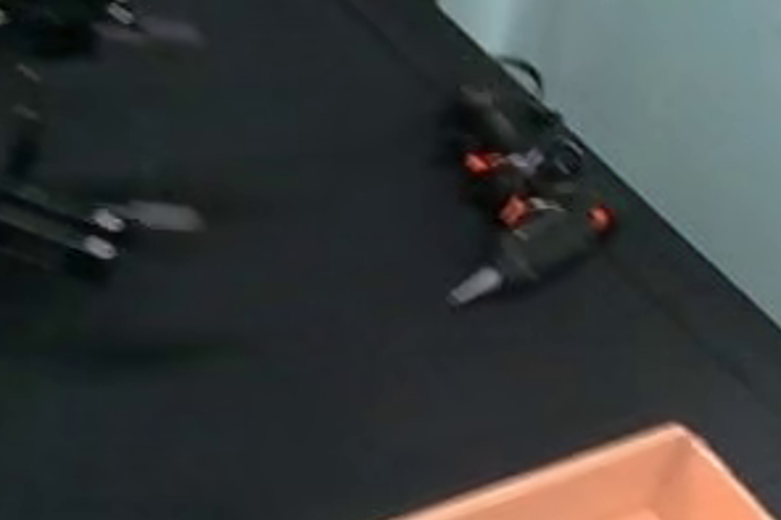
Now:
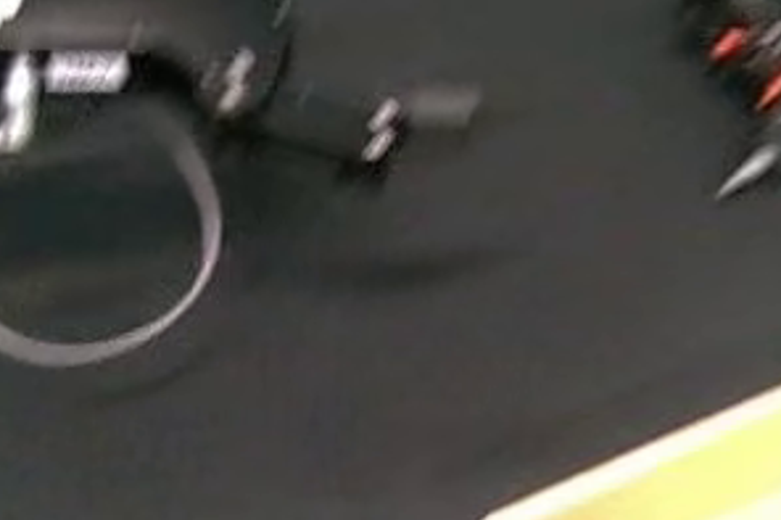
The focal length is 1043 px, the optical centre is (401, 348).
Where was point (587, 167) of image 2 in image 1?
[333, 265]
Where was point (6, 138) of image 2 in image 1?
out of view
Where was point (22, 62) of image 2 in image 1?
out of view
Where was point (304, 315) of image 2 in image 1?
[32, 386]
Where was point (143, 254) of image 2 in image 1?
out of view
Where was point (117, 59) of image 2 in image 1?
out of view
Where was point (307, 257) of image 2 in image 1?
[46, 327]
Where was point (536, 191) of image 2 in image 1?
[281, 283]
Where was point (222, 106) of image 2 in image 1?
out of view
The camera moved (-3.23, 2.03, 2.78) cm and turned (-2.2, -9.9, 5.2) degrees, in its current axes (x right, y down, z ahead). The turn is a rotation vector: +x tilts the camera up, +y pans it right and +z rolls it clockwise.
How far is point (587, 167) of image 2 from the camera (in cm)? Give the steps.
Same point in image 1: (333, 265)
Lens distortion: small
Corrected for the turn = (333, 265) rotated by (2.2, 9.9, -5.2) degrees = (504, 223)
Shift in x = 504 - 587 = -83 px
Pixels from centre = 504 - 401 = 103 px
Depth = (focal length * move right - pixels from centre * move ahead) / shift = (1043 * (-3.23) - 103 * 2.78) / (-83) = (-3368.89 - 286.34) / (-83) = -3655.23 / (-83) = 44.0 cm
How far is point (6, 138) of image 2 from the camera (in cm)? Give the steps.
Same point in image 1: out of view, so can't triangulate
Depth ~ 28.2 cm
